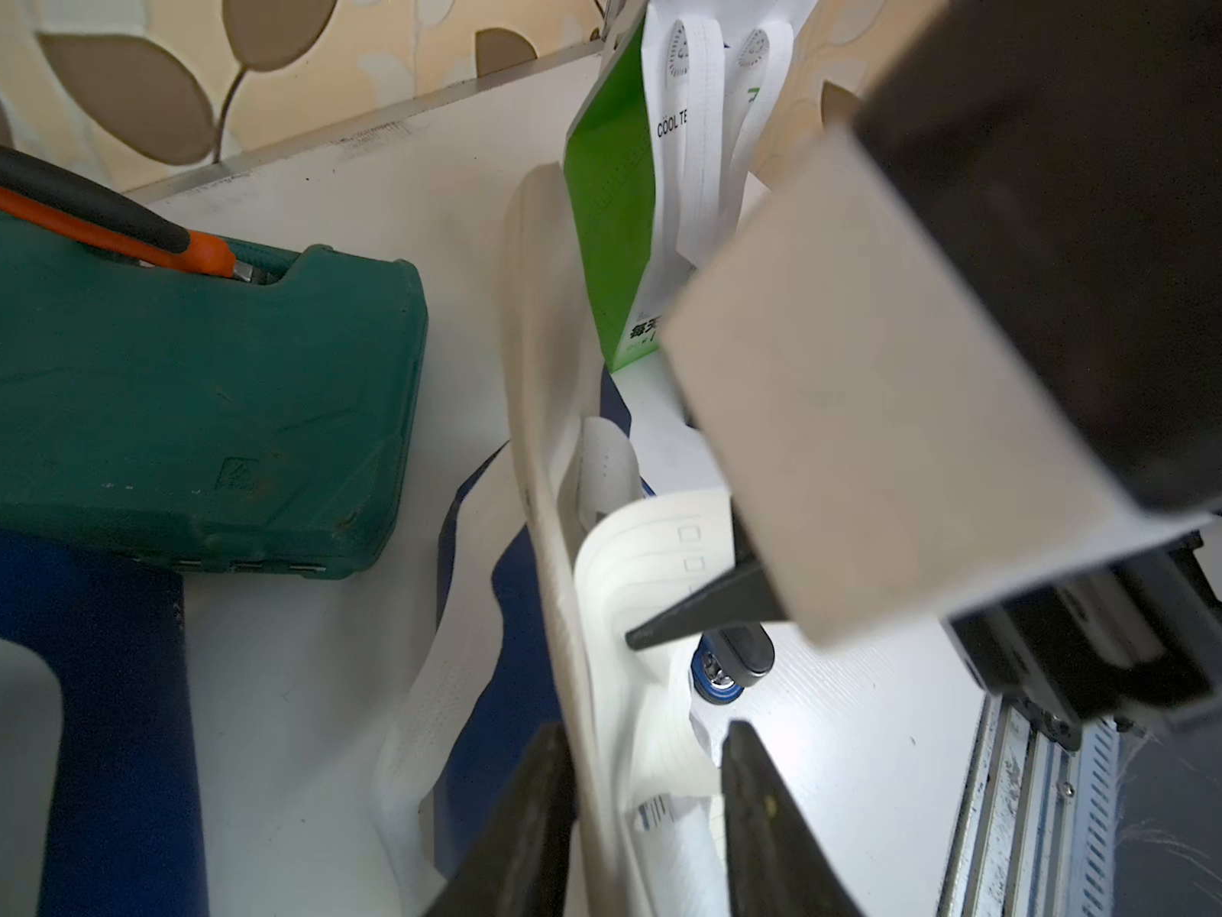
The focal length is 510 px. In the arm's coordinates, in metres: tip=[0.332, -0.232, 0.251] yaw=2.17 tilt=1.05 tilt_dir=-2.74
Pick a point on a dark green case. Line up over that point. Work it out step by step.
Dark green case: pixel (158, 415)
Spot straight below the gripper: (649, 747)
Error right in the image ≈ -0.198 m
Error up in the image ≈ 0.143 m
Image right, in the arm's axes = (cos(yaw), sin(yaw)) = (cos(2.17), sin(2.17)) = (-0.564, 0.826)
Image up, in the arm's axes = (-sin(yaw), cos(yaw)) = (-0.826, -0.564)
Move = error right * image right + error up * image up = -0.198 * (-0.564, 0.826) + 0.143 * (-0.826, -0.564) = (-0.006, -0.244) m
Target = tip + move = (0.332, -0.232) + (-0.006, -0.244) = (0.326, -0.476) m
Length of the move = sqrt((-0.006)^2 + (-0.244)^2) = 0.244 m
Lined up to begin with (within 0.02 m)? 0.244 >= 0.02, so no
